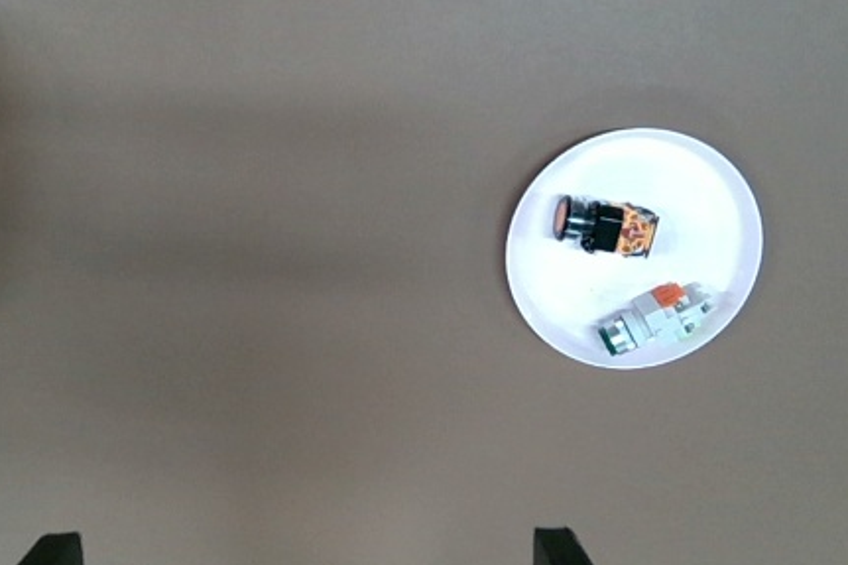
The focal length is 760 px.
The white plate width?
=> I'd say 19 cm.
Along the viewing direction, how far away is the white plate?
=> Estimated at 59 cm.
